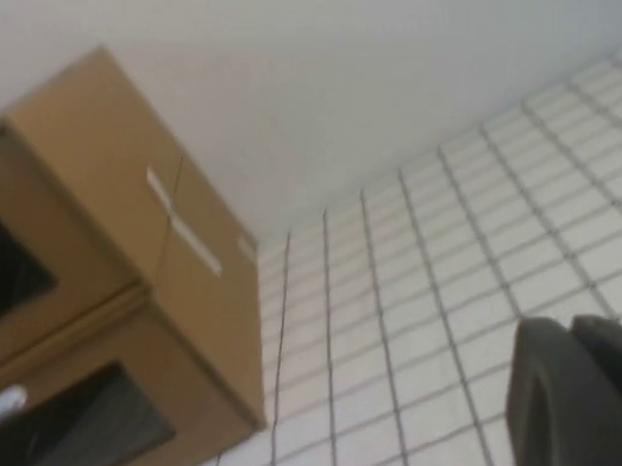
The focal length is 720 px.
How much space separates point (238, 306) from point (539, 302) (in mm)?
265

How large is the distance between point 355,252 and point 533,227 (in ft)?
0.604

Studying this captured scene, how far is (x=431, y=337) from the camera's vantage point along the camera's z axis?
20.17 inches

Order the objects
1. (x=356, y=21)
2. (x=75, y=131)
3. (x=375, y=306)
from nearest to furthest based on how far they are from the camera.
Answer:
(x=75, y=131), (x=375, y=306), (x=356, y=21)

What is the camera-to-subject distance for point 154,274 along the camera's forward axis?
1.572ft

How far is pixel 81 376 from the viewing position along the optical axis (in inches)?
18.94

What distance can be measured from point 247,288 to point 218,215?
0.094 m

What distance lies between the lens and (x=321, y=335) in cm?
59.4

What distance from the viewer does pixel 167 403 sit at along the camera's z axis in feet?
1.639

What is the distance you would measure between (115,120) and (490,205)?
0.326 m

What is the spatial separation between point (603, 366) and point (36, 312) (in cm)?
41.9

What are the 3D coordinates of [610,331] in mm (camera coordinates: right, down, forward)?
(44, 15, 109)

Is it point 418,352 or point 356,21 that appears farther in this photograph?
point 356,21

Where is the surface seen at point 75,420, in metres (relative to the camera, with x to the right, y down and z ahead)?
(-0.165, 0.131, 0.501)

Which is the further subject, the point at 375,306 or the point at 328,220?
the point at 328,220

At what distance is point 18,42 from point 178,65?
0.159 meters

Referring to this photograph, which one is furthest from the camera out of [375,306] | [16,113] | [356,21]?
[356,21]

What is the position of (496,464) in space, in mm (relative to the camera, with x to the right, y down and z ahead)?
(98, 123, 388)

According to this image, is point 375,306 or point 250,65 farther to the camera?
point 250,65

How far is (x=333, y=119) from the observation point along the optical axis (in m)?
0.764

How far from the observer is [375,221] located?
0.721 m

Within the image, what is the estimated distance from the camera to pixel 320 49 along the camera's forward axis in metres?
0.727

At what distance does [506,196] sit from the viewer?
0.621 metres
